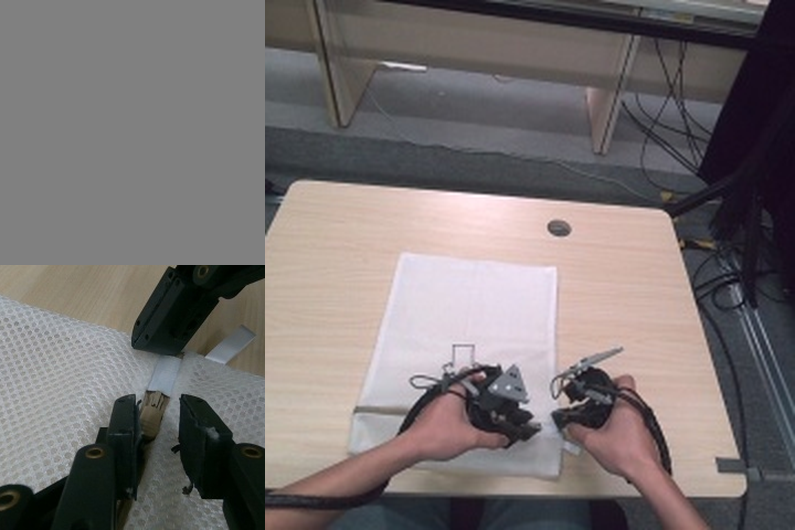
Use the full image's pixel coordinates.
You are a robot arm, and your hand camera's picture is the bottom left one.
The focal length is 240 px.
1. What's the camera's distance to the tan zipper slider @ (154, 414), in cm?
10.6 cm
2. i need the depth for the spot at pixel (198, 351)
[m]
0.143 m
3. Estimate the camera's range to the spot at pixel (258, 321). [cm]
15.8 cm
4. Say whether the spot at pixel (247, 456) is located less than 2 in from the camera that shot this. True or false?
false
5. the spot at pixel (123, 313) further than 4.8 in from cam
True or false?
true
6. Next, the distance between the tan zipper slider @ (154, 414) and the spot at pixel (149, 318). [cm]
4.6 cm
